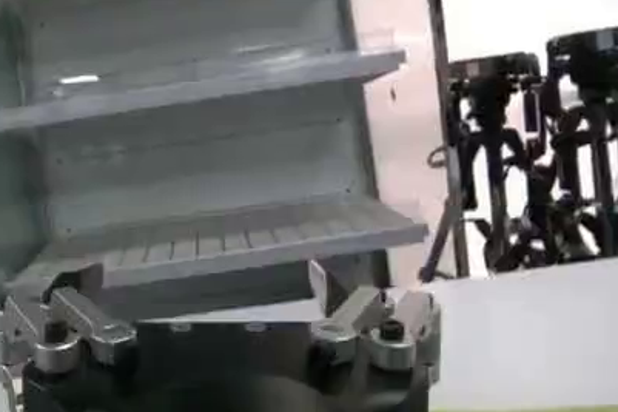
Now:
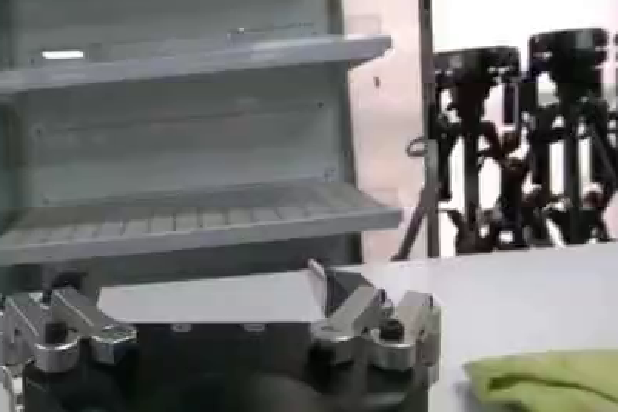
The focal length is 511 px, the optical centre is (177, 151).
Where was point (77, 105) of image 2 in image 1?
[95, 134]
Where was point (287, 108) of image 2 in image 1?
[304, 125]
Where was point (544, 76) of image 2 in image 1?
[565, 79]
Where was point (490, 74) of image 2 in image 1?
[509, 81]
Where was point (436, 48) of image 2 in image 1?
[451, 57]
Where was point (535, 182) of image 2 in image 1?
[564, 188]
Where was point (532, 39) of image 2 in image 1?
[549, 43]
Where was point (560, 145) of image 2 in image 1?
[587, 148]
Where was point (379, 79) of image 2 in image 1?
[395, 90]
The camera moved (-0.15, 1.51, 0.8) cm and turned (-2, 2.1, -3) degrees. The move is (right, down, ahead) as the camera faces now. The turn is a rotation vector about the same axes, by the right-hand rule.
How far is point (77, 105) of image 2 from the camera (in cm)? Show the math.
Same point in image 1: (95, 134)
Lens distortion: small
Corrected for the turn = (95, 134) rotated by (2, -2.1, 3) degrees = (77, 111)
Disparity in y = 111 − 105 = 6 px, too small to triangulate
Depth by eye ≈ 140.5 cm
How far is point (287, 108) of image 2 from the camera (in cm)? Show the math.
Same point in image 1: (304, 125)
Lens distortion: small
Corrected for the turn = (304, 125) rotated by (2, -2.1, 3) degrees = (286, 114)
Disparity in y = 114 − 108 = 6 px, too small to triangulate
Depth by eye ≈ 140.7 cm
